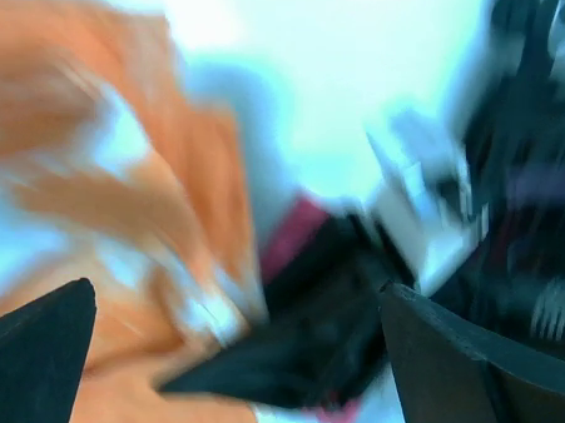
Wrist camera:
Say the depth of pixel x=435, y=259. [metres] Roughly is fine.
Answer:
Its depth is about 0.22 metres.
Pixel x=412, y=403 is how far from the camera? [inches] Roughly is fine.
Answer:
It's 5 inches away.
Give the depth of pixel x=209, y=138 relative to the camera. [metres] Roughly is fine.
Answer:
Looks like 0.26 metres.
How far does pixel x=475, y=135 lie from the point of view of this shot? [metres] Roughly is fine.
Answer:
Roughly 0.44 metres from the viewpoint.
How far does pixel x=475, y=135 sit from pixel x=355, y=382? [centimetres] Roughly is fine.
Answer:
Straight line: 28 centimetres.
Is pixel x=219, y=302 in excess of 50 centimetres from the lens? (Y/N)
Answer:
N
